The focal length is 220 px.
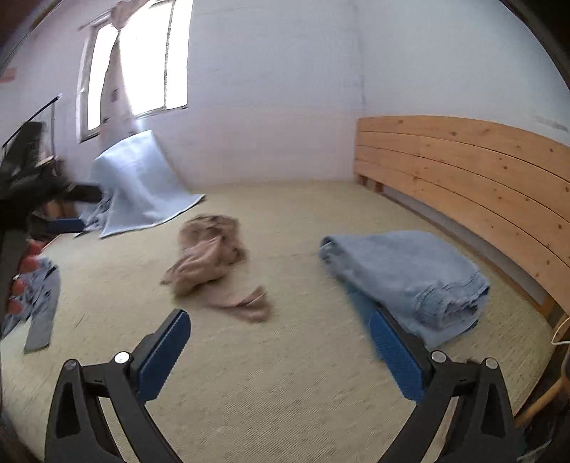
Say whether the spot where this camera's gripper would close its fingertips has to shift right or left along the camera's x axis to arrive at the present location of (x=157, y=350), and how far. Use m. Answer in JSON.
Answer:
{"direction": "left", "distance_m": 0.052}

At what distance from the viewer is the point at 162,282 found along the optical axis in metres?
0.482

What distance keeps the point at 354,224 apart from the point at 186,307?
0.616 m

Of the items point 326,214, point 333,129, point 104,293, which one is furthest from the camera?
point 333,129

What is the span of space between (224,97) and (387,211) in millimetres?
1133

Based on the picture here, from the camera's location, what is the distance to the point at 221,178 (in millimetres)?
1313

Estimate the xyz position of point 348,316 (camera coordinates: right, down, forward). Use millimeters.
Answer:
(125, 131, 388)

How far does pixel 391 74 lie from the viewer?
33.37 inches

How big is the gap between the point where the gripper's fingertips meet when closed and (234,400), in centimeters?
22.1

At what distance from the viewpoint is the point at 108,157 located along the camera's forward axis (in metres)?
0.835

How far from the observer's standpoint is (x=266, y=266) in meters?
0.542

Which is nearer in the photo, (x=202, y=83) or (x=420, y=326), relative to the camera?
(x=420, y=326)

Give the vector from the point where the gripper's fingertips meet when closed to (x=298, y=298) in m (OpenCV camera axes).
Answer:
(0.032, 0.068, 0.309)

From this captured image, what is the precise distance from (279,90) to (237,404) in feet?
4.847

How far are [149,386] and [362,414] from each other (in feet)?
0.925

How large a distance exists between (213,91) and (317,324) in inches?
54.22

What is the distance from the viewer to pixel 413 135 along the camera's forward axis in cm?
79.4

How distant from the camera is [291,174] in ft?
4.526

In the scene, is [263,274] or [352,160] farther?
[352,160]

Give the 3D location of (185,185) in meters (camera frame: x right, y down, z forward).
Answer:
(-0.622, -0.397, 1.282)

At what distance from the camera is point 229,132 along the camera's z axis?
1.193 metres

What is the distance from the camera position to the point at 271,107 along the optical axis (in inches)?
45.74

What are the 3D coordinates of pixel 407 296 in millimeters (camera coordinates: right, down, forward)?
(207, 81, 314)

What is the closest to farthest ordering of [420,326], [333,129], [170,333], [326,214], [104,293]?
[170,333] < [420,326] < [104,293] < [326,214] < [333,129]

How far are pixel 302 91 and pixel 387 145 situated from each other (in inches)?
25.04

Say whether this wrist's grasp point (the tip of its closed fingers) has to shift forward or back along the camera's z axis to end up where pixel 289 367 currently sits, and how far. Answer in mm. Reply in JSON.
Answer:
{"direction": "forward", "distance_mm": 168}
